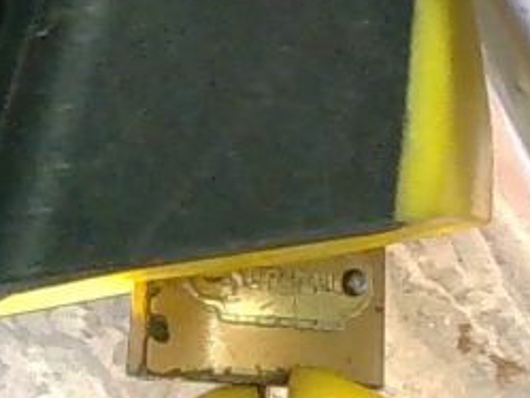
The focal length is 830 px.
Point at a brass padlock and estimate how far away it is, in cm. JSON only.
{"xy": [262, 322], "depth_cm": 9.2}
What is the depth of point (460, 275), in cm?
13.7
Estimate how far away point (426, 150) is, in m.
0.076
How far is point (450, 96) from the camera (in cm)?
7.9
